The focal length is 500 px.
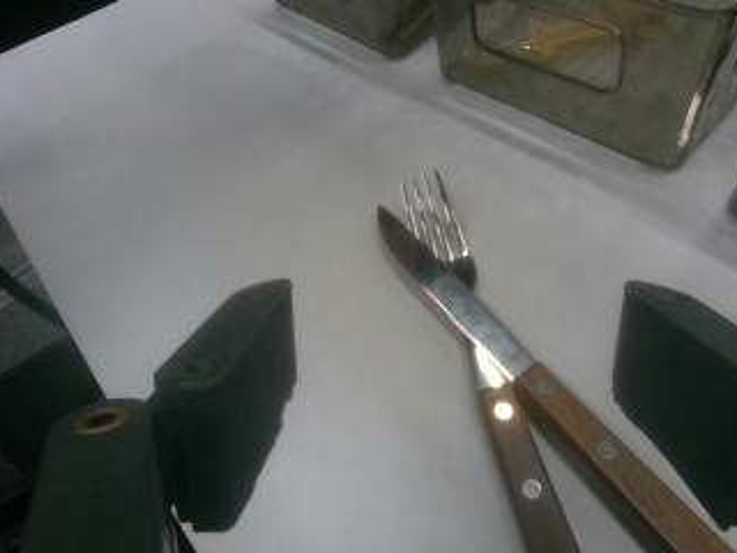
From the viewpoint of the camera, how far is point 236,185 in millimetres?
285

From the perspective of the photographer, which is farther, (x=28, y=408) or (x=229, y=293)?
(x=28, y=408)

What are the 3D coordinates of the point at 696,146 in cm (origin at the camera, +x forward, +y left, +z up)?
(22.7, -15.8, 6.3)

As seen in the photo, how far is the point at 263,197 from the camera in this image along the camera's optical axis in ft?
0.902

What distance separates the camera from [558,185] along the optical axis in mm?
236

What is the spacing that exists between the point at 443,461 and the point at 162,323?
5.65 inches

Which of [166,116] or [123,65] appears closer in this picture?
[166,116]

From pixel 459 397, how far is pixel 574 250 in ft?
0.276

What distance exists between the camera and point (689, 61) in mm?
182

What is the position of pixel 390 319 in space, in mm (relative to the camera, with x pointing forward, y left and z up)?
(212, -10, -18)

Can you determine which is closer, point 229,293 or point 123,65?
point 229,293

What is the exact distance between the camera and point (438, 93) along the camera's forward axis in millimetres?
297

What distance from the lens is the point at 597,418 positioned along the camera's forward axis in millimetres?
160

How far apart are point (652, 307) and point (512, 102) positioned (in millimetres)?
215

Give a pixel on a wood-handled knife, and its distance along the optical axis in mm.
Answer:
(464, 314), 198 mm

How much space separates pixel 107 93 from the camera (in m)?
0.374

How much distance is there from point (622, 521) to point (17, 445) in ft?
1.160

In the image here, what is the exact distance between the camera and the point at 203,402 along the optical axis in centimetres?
6.7
